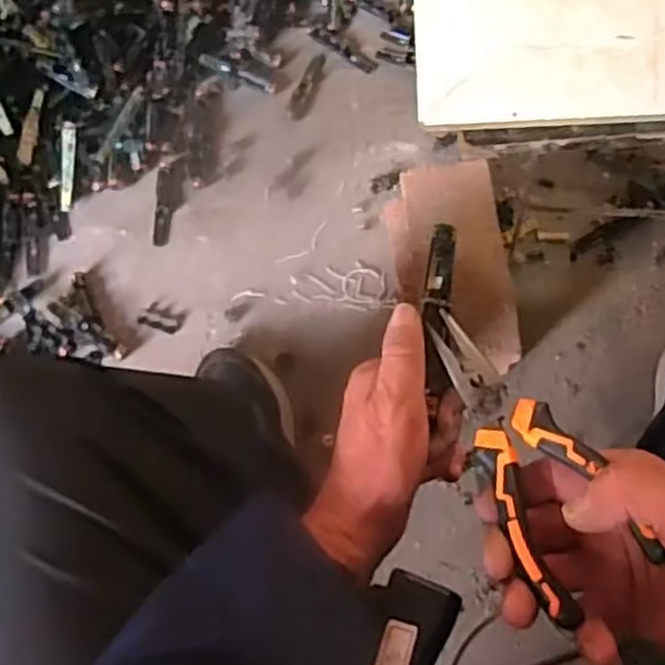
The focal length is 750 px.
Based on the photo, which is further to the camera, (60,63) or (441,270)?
(60,63)

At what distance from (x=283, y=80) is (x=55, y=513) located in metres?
0.677

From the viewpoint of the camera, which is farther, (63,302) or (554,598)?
(63,302)

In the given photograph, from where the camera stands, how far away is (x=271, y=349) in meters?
0.867

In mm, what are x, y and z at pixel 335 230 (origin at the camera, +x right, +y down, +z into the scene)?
(6, -121, 882)

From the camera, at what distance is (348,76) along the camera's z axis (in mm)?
910

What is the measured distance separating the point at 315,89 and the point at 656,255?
457mm

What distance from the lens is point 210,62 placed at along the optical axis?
37.00 inches

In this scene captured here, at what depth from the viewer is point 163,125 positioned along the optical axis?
932mm

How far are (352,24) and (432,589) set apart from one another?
75.9 cm

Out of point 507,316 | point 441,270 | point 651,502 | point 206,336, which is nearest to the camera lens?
point 651,502

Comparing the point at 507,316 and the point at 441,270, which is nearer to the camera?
the point at 441,270

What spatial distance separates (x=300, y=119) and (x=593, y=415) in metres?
0.487

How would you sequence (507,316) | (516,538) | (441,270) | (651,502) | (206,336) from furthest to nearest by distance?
(206,336)
(507,316)
(441,270)
(516,538)
(651,502)

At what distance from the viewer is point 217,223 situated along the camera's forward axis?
0.910m

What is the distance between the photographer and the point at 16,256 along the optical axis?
3.029ft

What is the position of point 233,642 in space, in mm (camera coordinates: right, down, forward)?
(-36, 121, 329)

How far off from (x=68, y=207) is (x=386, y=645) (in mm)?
720

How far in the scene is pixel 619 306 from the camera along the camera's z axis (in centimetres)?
81.0

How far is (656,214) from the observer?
0.817 m

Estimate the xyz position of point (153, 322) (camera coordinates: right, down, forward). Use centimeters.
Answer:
(-19.4, -1.6, 88.7)

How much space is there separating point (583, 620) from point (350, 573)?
0.105m

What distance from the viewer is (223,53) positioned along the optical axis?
938 millimetres
